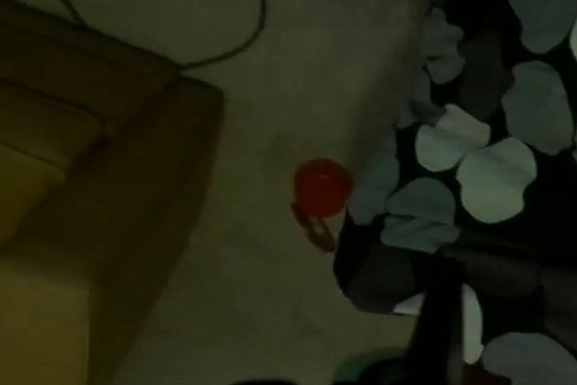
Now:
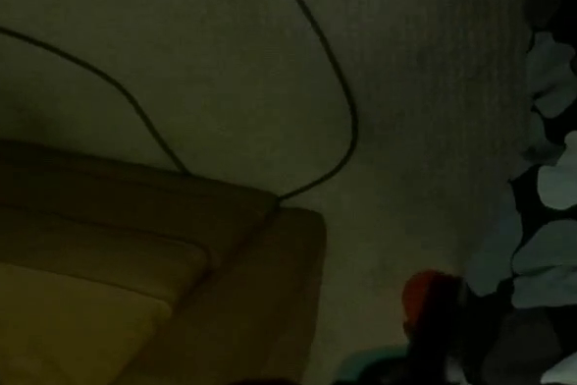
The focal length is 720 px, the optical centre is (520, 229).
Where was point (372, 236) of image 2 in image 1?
[270, 117]
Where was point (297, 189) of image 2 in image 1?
[199, 61]
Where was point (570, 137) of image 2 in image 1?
[450, 106]
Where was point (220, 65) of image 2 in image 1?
out of view
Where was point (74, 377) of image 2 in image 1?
out of view
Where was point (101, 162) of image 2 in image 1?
out of view
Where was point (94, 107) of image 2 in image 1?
out of view
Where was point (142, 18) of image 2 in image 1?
out of view
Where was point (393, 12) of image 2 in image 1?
out of view
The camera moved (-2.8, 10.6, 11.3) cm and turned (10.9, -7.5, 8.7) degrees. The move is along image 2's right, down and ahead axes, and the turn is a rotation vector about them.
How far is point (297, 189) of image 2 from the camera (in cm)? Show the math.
Same point in image 1: (199, 61)
Lens distortion: small
With the camera's turn undone = (199, 61) rotated by (-10.9, 7.5, -8.7) degrees = (301, 245)
Disparity in y = 245 - 189 = 56 px
Pixels from centre = 245 - 229 = 16 px
Depth = (focal length · move down - pixels from centre · move ahead) / disparity = (720 · 10.6 - 16 · 11.3) / 56 = (7632 - 180.8) / 56 = 7451.2 / 56 = 133.1 cm
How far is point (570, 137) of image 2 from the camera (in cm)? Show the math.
Same point in image 1: (450, 106)
Lens distortion: small
With the camera's turn undone = (450, 106) rotated by (-10.9, 7.5, -8.7) degrees = (538, 249)
Disparity in y = 249 - 137 = 112 px
Pixels from centre = 249 - 229 = 20 px
Depth = (focal length · move down - pixels from centre · move ahead) / disparity = (720 · 10.6 - 20 · 11.3) / 112 = (7632 - 226) / 112 = 7406 / 112 = 66.1 cm
